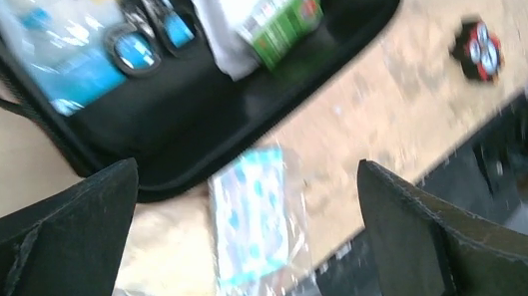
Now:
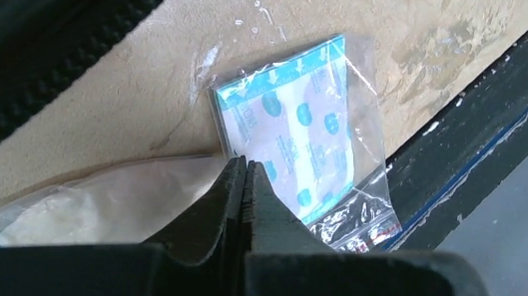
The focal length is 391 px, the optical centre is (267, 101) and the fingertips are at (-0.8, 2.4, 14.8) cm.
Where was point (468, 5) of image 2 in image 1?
[387, 142]
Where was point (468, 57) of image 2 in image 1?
[395, 173]
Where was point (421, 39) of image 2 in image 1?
[359, 158]
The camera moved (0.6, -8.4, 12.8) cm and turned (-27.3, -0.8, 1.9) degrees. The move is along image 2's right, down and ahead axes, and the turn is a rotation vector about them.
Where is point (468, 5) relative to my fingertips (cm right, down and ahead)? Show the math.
In image 1: (387, 142)
Lens distortion: small
Without the rotation = (387, 142) rotated by (27.3, 0.8, -1.9) degrees = (400, -56)
Parallax in x = 400 − 468 = -68 px
Pixels from centre = 400 − 267 = 133 px
Depth = (focal length × move right − pixels from centre × move ahead) / parallax = (391 × 0.6 − 133 × 12.8) / (-68) = (234.6 − 1702.4) / (-68) = -1467.8 / (-68) = 21.6 cm
Right of the camera ≈ 11.3 cm
Down from the camera ≈ -5.4 cm
From the fingertips = (right, down, depth) − fingertips = (11.3, -5.4, 21.6) − (-0.8, 2.4, 14.8) = (12.1, -7.8, 6.8) cm
Would closing now pinch that exact spot? no
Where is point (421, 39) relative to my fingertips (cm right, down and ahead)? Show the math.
In image 1: (359, 158)
Lens distortion: small
Without the rotation = (359, 158) rotated by (27.3, 0.8, -1.9) degrees = (368, -37)
Parallax in y = -37 − 39 = -76 px
Pixels from centre = -37 − 101 = -138 px
Depth = (focal length × move down − pixels from centre × move ahead) / parallax = (391 × (-8.4) − (-138) × 12.8) / (-76) = (-3284.4 − (-1766.4)) / (-76) = -1518 / (-76) = 20.0 cm
Right of the camera = (x − centre x) × depth / focal length = (421 − 267) × 20.0 / 391 = 7.9 cm
Down from the camera = (y − centre y) × depth / focal length = (39 − 101) × 20.0 / 391 = -3.2 cm
From the fingertips = (right, down, depth) − fingertips = (7.9, -3.2, 20.0) − (-0.8, 2.4, 14.8) = (8.7, -5.6, 5.2) cm
Would closing now pinch that exact spot? no
